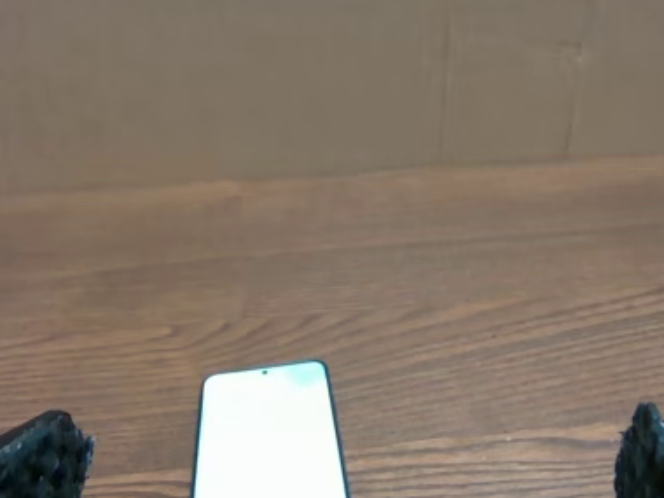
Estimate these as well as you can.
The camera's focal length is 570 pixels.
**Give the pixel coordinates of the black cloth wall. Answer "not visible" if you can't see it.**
not visible

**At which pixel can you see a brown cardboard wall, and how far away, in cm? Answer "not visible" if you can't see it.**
(359, 49), 57.2 centimetres

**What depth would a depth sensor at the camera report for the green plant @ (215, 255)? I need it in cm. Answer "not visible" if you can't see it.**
not visible

